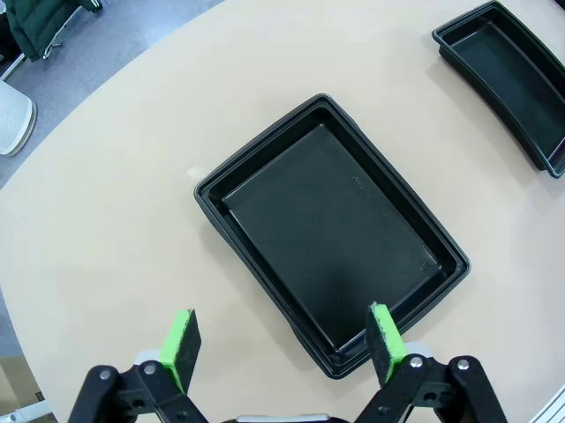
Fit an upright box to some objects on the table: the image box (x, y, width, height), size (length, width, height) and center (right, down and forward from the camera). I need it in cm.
1. black plastic tray: [195, 94, 275, 284], [19.0, 13.8, 3.0], [3.8, 1.6, 24.8] cm

